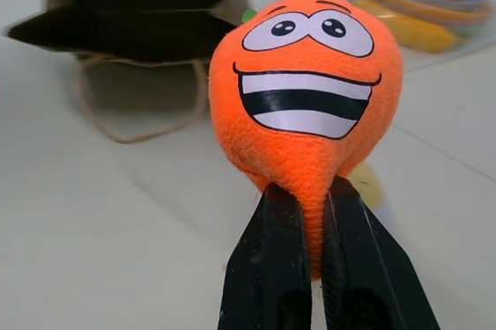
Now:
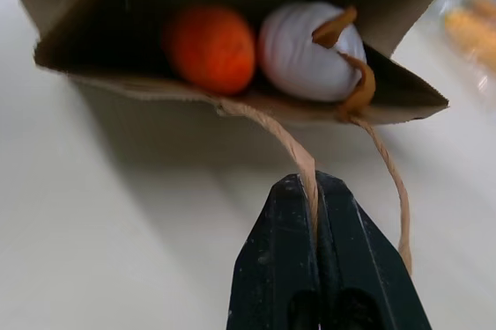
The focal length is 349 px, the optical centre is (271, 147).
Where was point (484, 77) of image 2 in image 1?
hidden
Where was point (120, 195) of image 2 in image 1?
[124, 146]
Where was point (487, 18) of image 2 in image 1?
[382, 1]
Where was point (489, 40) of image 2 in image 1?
[384, 17]
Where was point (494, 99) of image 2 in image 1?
hidden
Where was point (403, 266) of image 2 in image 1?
on the gripper
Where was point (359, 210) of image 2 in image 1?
on the gripper
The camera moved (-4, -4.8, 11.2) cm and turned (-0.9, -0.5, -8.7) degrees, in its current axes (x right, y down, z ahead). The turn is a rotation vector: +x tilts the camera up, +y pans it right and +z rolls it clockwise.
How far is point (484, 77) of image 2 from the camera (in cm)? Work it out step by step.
Match in image 1: hidden, so can't triangulate
Depth by eye ≈ 33.9 cm
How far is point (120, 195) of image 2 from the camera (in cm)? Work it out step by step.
Match in image 1: (124, 146)
Lens distortion: small
With the camera's turn undone = (124, 146) rotated by (0.9, 0.5, 8.7) degrees = (130, 119)
Disparity in y = 119 - 195 = -76 px
Pixels from centre = 119 - 147 = -28 px
Depth = (focal length × move down - pixels from centre × move ahead) / disparity = (349 × (-4.8) - (-28) × 11.2) / (-76) = (-1675.2 - (-313.6)) / (-76) = -1361.6 / (-76) = 17.9 cm
